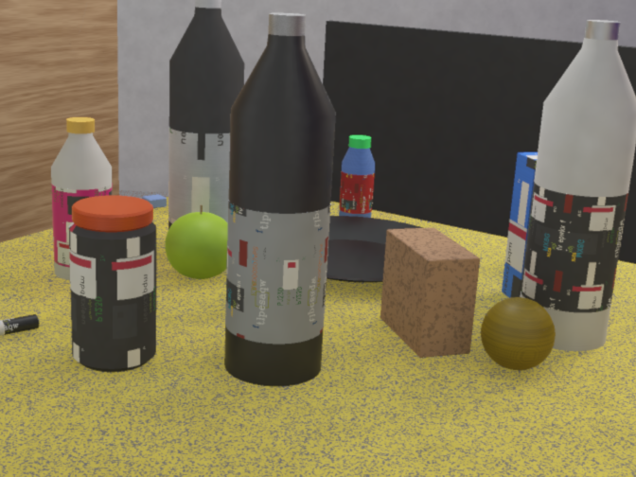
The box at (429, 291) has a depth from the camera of 86.6 cm.
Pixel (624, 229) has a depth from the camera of 150.3 cm.
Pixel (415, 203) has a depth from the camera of 169.2 cm.
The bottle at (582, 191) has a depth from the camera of 87.6 cm.
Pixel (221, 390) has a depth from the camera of 79.6 cm.
